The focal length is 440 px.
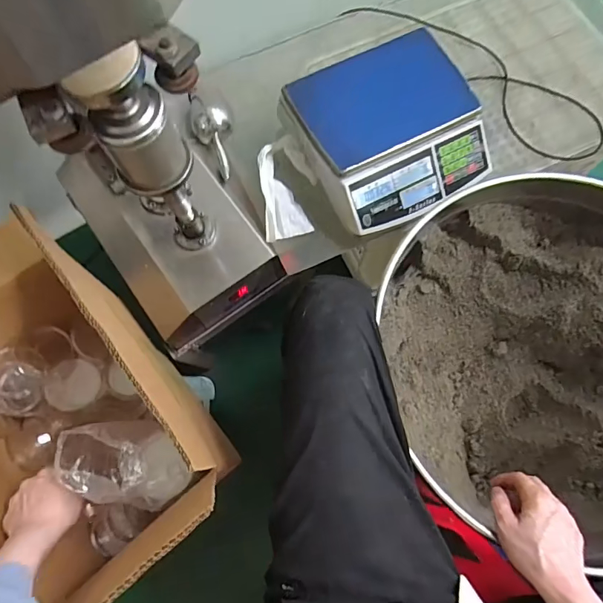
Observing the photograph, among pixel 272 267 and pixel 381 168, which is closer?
pixel 381 168

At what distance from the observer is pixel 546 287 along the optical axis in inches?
28.40

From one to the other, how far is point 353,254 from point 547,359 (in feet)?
1.579

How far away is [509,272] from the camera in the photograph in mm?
757

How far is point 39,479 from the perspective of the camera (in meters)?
0.556

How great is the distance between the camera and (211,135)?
834 mm

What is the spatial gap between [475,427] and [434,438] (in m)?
0.071

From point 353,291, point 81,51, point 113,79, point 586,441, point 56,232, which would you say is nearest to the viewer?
point 81,51

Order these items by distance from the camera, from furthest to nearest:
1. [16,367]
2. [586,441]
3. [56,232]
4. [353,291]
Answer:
1. [56,232]
2. [16,367]
3. [586,441]
4. [353,291]

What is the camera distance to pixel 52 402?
73.4 cm

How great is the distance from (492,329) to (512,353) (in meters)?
0.050

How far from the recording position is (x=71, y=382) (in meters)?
0.753

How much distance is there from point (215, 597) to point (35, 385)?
496mm

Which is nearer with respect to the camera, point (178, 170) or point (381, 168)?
point (178, 170)

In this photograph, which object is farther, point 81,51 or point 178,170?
point 178,170

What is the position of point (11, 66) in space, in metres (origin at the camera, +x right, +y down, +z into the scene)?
(-0.183, -0.148, 0.277)

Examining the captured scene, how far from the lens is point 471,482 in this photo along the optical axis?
747 mm

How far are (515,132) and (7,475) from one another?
105.3cm

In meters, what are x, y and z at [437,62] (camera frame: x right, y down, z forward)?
(0.230, -0.403, 0.741)

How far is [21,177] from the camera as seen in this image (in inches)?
39.87

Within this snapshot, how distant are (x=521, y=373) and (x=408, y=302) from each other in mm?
219

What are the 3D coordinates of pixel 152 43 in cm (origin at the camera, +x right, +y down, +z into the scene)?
(-15.8, -27.3, 46.6)

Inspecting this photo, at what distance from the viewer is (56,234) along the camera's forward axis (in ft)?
3.628
